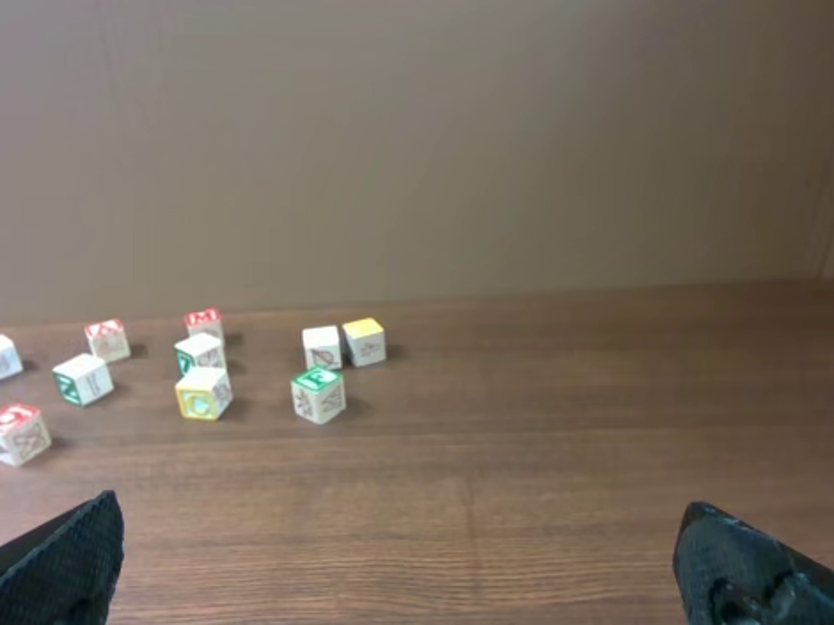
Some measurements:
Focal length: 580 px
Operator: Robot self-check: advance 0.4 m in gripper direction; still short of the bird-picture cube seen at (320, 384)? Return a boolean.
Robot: False
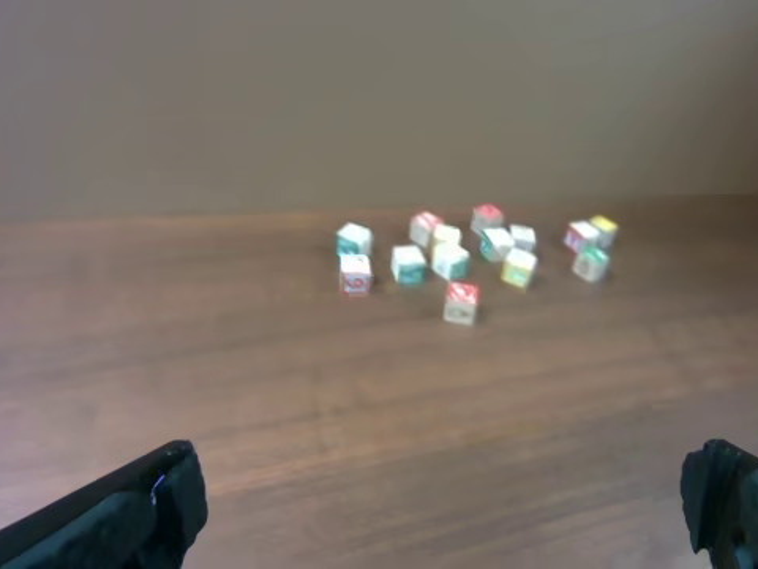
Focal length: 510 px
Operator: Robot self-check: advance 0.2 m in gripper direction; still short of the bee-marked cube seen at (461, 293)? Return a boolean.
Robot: True
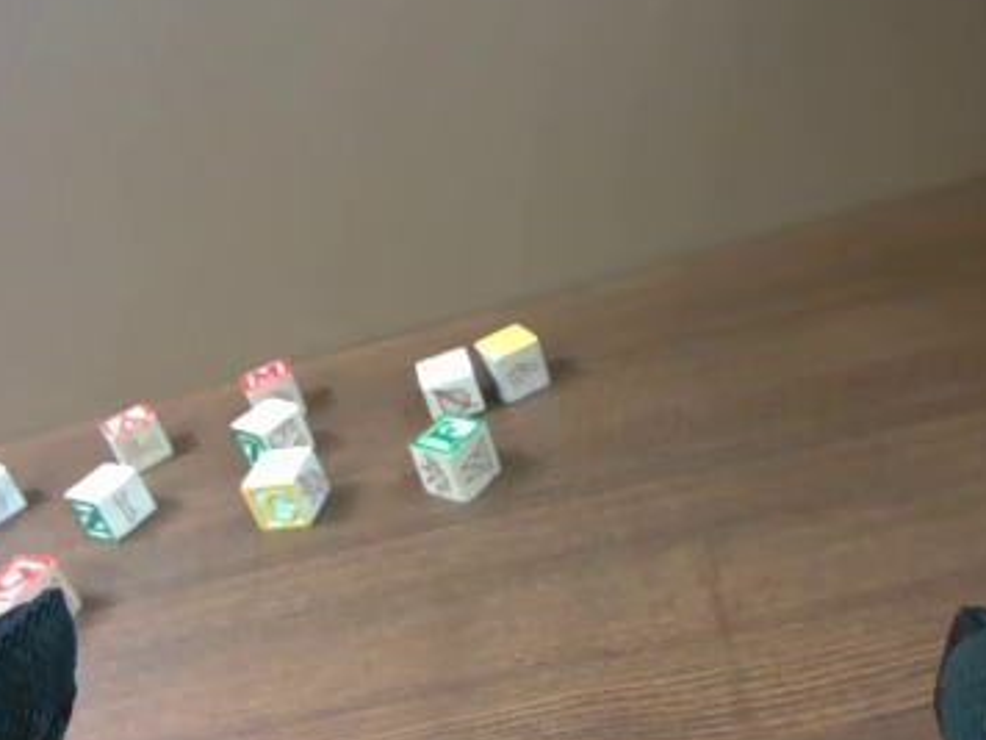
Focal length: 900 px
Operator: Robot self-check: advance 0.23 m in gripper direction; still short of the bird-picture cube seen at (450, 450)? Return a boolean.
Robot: True
